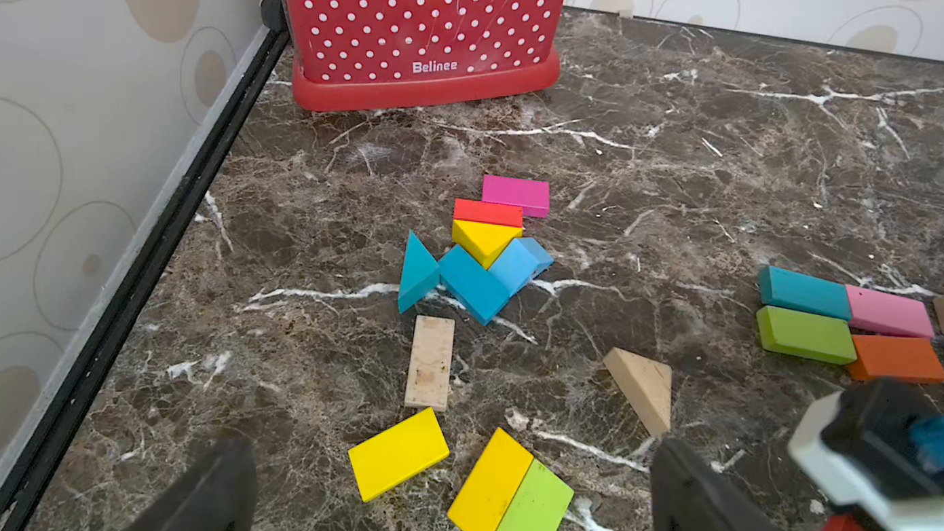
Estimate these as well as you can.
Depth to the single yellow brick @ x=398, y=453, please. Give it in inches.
around 11.7 in
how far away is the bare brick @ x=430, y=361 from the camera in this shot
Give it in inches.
around 12.9 in
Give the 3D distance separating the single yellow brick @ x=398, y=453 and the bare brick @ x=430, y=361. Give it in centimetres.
around 5.9 cm
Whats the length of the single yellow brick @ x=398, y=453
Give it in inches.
around 2.4 in
